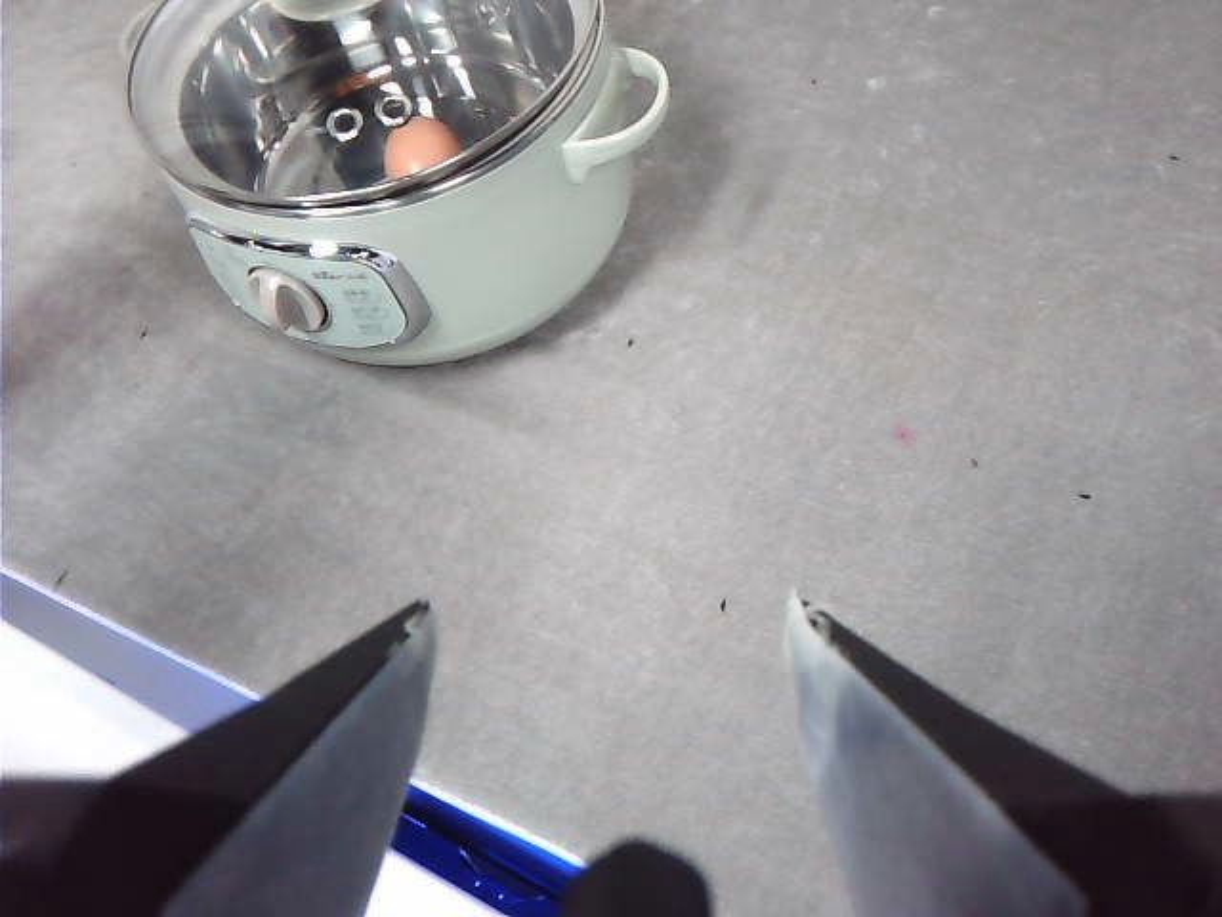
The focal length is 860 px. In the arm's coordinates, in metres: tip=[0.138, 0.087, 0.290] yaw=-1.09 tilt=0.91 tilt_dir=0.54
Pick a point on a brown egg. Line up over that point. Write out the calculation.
Brown egg: pixel (417, 144)
Where the gripper would land: (674, 866)
Offset right in the image ~ -0.133 m
Offset up in the image ~ 0.358 m
Image right, in the arm's axes = (cos(yaw), sin(yaw)) = (cos(-1.09), sin(-1.09)) = (0.462, -0.887)
Image up, in the arm's axes = (-sin(yaw), cos(yaw)) = (0.887, 0.462)
Move = offset right * image right + offset up * image up = -0.133 * (0.462, -0.887) + 0.358 * (0.887, 0.462) = (0.256, 0.283) m
Target = tip + move = (0.138, 0.087) + (0.256, 0.283) = (0.394, 0.370) m
Length of the move = sqrt(0.256**2 + 0.283**2) = 0.382 m
Lined up already (within 0.02 m)? 0.382 >= 0.02, so no
